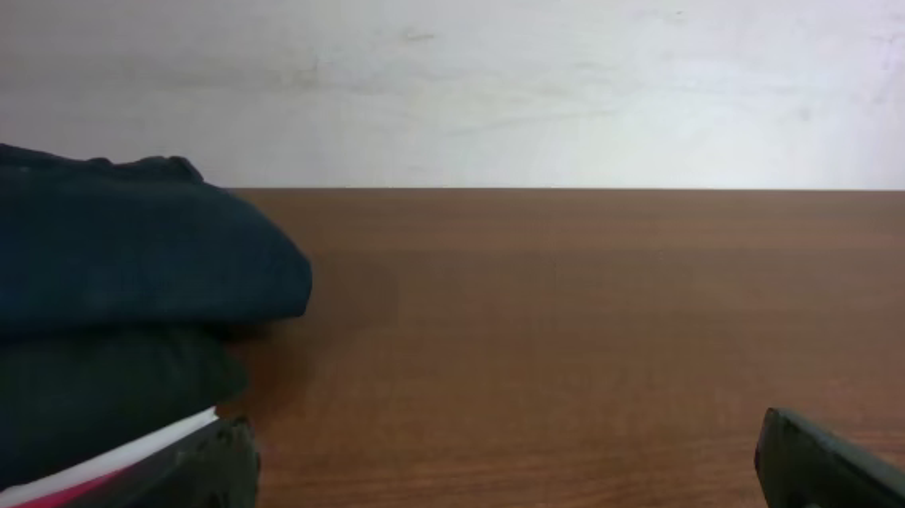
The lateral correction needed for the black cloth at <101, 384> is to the left.
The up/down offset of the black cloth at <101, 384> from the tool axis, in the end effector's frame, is 8.2 centimetres down.
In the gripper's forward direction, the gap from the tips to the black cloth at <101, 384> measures 11.1 centimetres.
